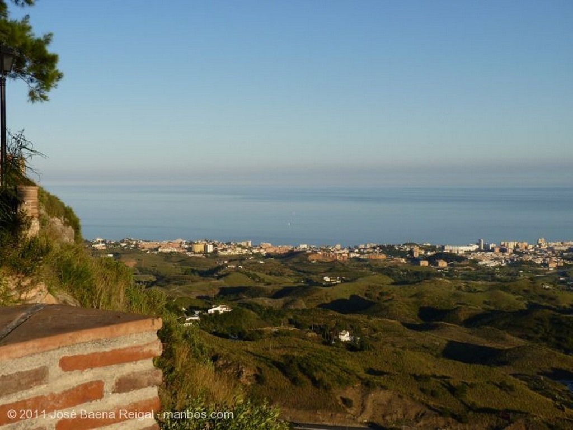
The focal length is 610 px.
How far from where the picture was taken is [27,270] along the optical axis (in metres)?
5.42

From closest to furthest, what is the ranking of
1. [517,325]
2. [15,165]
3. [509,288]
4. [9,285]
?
[9,285], [15,165], [517,325], [509,288]

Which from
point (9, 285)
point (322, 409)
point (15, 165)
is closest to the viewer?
point (9, 285)

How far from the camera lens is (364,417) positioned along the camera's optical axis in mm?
25297

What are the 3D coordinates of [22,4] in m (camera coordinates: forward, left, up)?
(10.91, 4.72, 3.77)

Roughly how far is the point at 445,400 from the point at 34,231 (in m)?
24.7

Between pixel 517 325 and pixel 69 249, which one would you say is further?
pixel 517 325

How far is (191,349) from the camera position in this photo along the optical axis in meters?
9.00

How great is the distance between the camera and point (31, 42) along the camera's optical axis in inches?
405

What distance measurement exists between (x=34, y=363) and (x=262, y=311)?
5028 cm

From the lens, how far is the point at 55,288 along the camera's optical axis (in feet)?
19.6

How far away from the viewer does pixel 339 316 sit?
51.6 metres

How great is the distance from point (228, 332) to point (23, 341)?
36.7 meters

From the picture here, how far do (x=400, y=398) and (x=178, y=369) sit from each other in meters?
22.6

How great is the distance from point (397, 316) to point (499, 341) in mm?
13462

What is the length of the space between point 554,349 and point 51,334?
51.2m

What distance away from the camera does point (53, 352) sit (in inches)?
96.0

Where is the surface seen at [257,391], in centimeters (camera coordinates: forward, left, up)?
(2186, 103, -632)

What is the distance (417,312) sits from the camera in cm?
6500

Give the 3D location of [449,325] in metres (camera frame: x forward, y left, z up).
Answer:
(52.25, -13.98, -9.50)

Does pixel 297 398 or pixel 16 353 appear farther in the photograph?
pixel 297 398

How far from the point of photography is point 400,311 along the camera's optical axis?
62281mm

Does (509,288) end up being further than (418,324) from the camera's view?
Yes
